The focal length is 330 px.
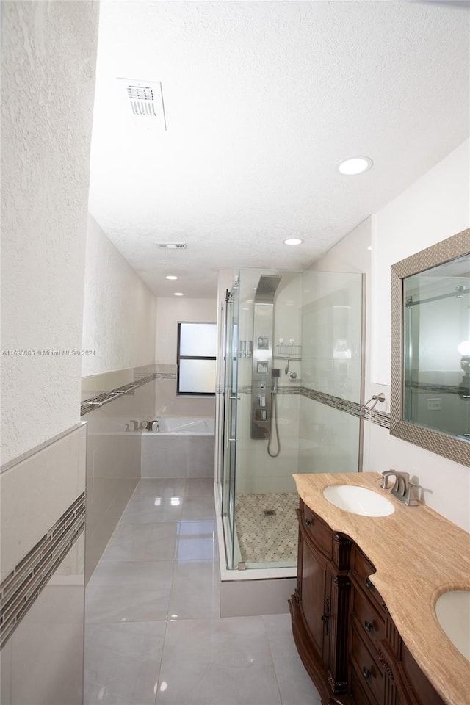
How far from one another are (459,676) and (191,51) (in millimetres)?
1761

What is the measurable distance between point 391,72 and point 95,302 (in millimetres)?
2095

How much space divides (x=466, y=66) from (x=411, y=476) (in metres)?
1.67

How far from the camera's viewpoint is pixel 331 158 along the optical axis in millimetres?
1551

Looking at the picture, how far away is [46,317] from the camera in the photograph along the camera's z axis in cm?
67

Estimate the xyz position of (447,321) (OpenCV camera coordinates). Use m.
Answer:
(0.96, -0.14, 1.50)

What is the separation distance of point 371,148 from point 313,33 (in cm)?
63

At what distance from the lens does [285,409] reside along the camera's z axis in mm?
2879

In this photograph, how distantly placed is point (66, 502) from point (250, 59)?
54.3 inches

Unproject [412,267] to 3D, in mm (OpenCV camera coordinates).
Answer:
(915, -437, 1711)

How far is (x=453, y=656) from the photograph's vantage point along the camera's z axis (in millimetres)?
747

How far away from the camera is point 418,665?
820mm

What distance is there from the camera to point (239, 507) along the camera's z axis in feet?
8.99

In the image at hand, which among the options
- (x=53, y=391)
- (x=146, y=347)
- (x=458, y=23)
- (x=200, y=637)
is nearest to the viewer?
(x=53, y=391)

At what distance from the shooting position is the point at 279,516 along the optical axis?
2752 mm

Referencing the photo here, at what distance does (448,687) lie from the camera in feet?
2.26

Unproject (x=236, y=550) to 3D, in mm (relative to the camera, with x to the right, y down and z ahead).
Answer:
(7, 1305, 2188)

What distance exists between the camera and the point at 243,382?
8.98 ft

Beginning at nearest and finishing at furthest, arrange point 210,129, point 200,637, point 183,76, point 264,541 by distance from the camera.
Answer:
point 183,76
point 210,129
point 200,637
point 264,541

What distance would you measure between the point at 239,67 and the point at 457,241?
3.56 ft

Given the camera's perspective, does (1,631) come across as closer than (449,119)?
Yes

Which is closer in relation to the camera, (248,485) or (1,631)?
(1,631)

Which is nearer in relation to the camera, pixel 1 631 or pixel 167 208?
pixel 1 631
